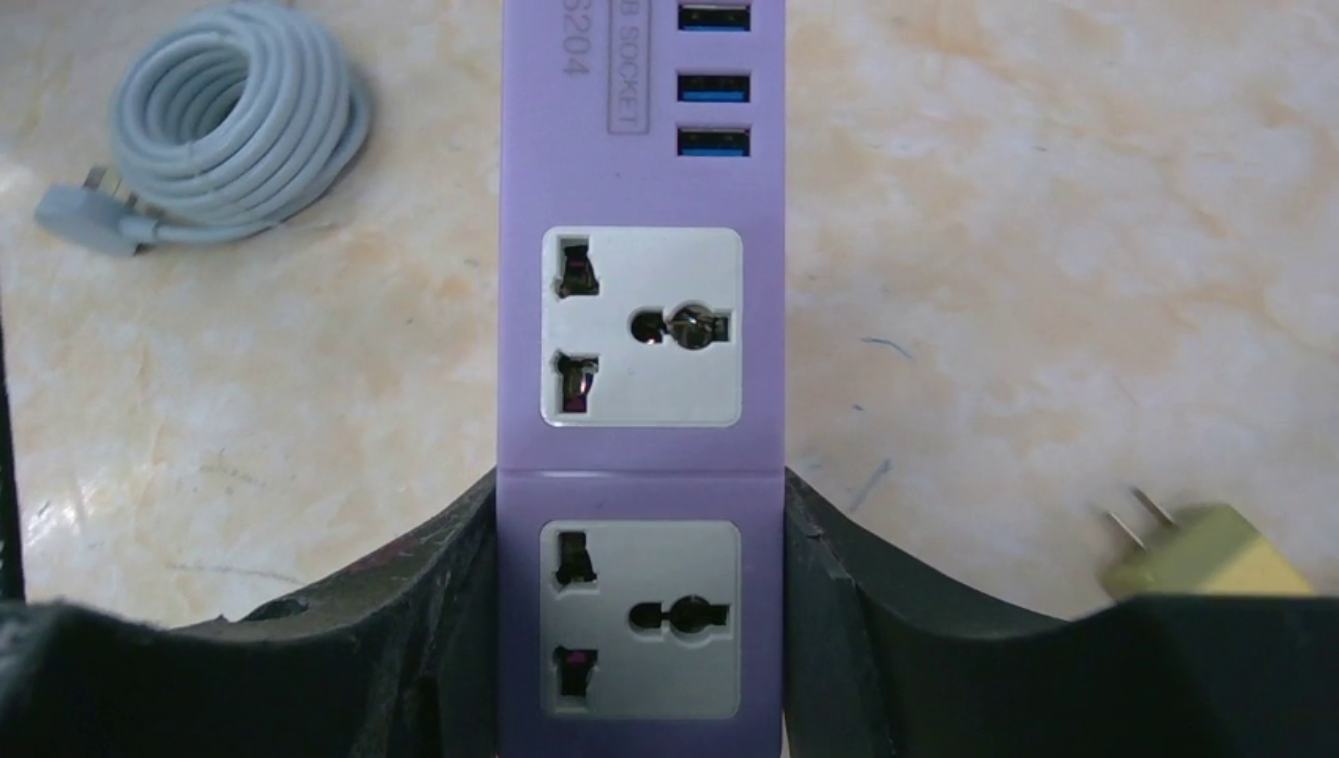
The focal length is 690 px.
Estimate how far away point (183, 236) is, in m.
0.30
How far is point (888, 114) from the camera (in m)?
0.29
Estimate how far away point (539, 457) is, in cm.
11.3
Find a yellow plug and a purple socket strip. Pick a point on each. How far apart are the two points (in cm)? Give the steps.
Yellow plug: pixel (1207, 556), depth ~ 20.6 cm
Purple socket strip: pixel (638, 146), depth ~ 11.4 cm
Offset in the image plane ~ 19.3 cm
Depth offset = 20.6 - 11.4 = 9.2 cm
Straight-line distance = sqrt(offset in the image plane**2 + depth offset**2) = sqrt(19.3**2 + 9.2**2) = 21.4 cm
